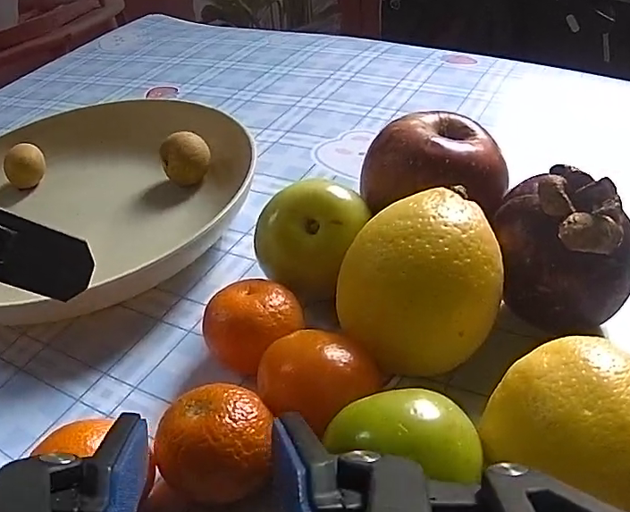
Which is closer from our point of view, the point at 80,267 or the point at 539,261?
the point at 80,267

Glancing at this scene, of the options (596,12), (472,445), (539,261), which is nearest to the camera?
(472,445)

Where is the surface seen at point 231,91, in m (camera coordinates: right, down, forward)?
(-0.057, -0.116, 0.460)

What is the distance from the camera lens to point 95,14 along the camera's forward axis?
0.911 m

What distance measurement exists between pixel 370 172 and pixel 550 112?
0.619ft

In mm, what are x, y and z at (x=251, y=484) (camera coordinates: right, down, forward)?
(-17, 65, 183)

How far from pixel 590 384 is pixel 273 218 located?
138mm

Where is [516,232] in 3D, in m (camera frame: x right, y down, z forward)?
(0.071, -0.008, 0.227)

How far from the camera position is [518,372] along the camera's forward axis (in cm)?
17.4

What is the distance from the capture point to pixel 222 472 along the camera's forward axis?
0.180 m

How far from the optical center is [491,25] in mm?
1146

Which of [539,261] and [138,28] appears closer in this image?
[539,261]

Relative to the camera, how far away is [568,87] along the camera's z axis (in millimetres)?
427

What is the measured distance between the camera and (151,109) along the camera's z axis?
1.265 ft

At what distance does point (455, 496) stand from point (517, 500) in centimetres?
1.4

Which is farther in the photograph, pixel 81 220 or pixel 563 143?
pixel 563 143

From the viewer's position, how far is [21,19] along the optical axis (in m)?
0.844

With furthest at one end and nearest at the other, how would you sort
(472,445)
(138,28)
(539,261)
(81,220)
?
(138,28), (81,220), (539,261), (472,445)

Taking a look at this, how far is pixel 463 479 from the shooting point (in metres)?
0.160

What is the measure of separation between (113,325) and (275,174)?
0.433ft

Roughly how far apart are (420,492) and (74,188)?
31.7 centimetres

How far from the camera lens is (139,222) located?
32.3cm

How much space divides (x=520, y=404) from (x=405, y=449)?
0.033 m
